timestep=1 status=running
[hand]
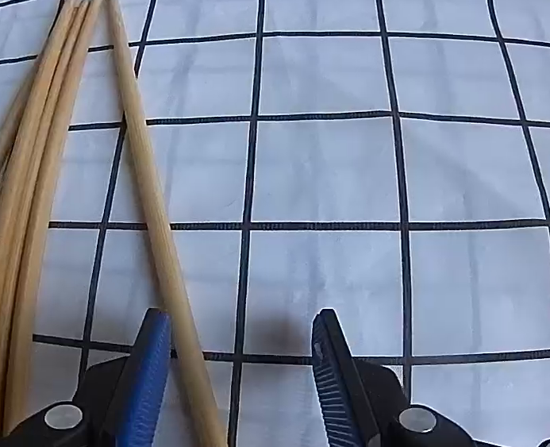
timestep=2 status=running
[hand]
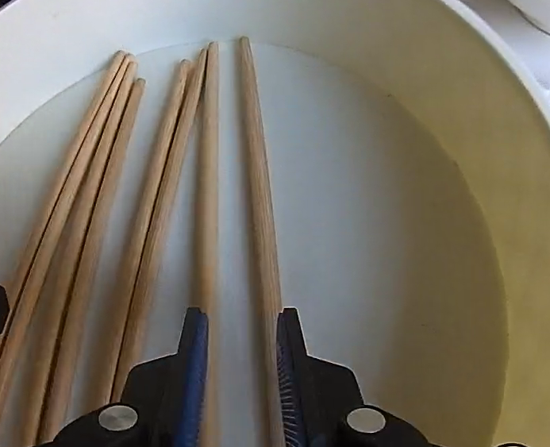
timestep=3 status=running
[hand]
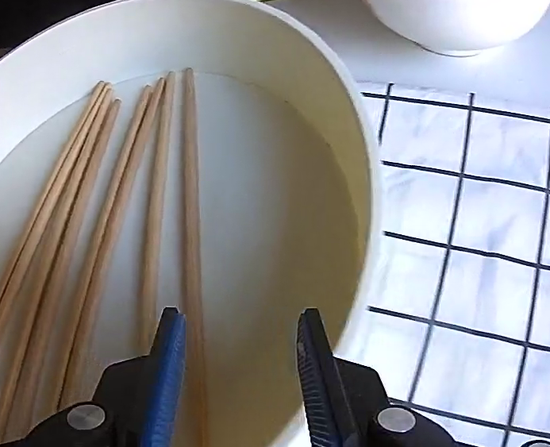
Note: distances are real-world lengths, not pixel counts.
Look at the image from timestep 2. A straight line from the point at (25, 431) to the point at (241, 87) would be 16.6 centimetres long.
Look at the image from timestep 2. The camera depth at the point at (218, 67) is 20.8 centimetres.
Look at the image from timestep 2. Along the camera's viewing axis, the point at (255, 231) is 17.5 centimetres out.
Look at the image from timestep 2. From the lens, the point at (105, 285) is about 18.1 centimetres away.
